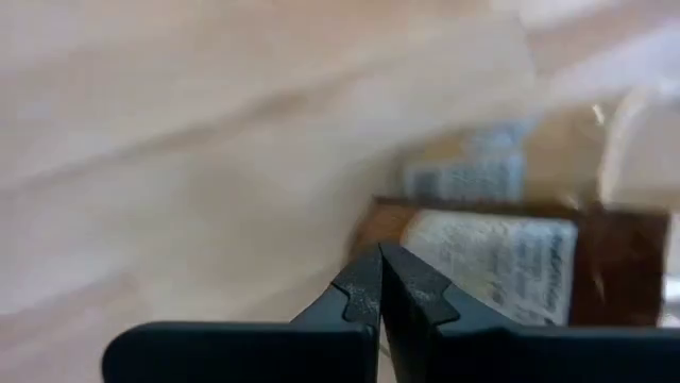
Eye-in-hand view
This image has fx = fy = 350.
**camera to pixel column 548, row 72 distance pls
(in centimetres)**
21.9 cm.

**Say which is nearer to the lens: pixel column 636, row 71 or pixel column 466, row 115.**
Pixel column 466, row 115.

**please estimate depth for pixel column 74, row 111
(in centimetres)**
13.9 cm.

